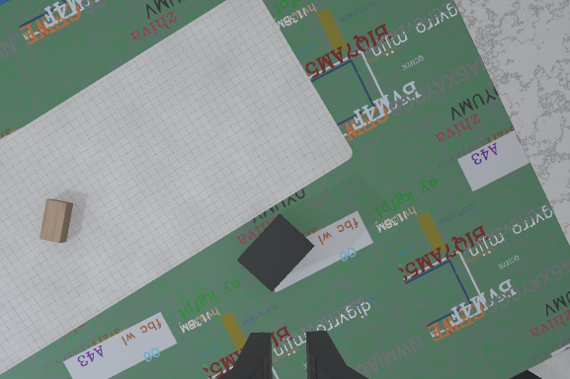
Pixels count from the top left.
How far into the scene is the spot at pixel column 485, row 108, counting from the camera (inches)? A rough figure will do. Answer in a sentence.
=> From the lens, the spot at pixel column 485, row 108 is about 17 in away.
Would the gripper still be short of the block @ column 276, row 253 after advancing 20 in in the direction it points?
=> No
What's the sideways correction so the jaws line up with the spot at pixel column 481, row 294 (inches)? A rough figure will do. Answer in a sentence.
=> The TCP must translate sideways to align with the spot at pixel column 481, row 294, by 9 in to the right.
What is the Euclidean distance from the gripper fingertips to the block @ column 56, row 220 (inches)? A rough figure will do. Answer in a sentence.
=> The block @ column 56, row 220 is located 15 in from the end effector's fingertips.
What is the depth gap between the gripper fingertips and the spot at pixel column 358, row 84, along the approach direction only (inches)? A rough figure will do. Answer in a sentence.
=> To be level with the spot at pixel column 358, row 84, the gripper must still advance 13 in.
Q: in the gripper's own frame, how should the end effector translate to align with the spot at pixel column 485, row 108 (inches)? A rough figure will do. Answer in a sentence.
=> Along its own axes, the gripper should go toward the spot at pixel column 485, row 108 by 9 in to the right and 6 in up.
